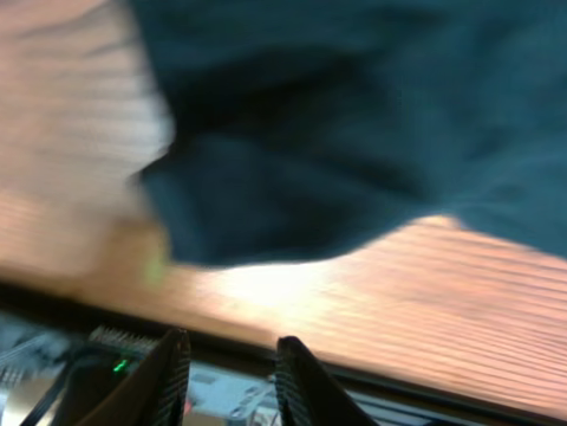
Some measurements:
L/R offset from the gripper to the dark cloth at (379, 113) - right 57 mm
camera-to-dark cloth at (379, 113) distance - 149 mm
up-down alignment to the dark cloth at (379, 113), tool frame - up 42 mm
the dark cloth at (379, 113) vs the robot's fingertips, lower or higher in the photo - higher
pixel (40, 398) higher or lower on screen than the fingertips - lower
